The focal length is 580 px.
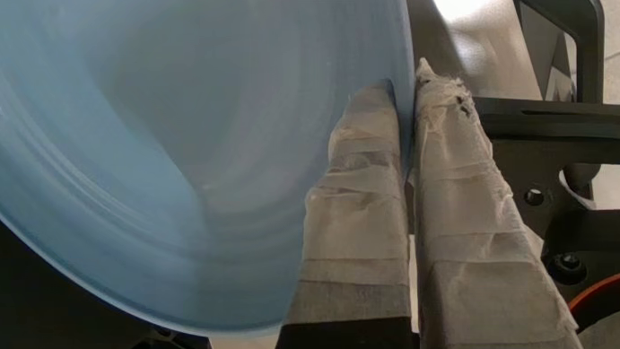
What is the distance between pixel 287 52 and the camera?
16.6cm

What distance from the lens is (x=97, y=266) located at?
0.21 metres

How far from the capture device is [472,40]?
0.40 meters

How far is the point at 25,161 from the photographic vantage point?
21.8 cm

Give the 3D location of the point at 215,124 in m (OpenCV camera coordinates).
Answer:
(-0.031, -0.017, 0.197)

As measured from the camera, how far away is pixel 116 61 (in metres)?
0.20

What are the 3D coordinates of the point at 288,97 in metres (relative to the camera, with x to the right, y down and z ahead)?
(-0.006, -0.023, 0.174)

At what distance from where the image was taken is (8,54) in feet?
0.68

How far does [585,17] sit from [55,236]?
0.34 metres

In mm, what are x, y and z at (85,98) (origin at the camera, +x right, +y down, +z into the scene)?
(-80, -28, 213)

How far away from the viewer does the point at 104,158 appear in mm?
218

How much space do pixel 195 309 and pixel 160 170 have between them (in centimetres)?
5.1

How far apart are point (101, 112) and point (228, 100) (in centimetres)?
5.4

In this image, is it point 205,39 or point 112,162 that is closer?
point 205,39

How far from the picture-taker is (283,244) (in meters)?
0.19

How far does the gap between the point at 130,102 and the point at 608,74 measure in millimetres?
547

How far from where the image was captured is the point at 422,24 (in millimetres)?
398

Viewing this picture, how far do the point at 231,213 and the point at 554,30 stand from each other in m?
0.31

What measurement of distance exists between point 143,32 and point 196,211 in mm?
65
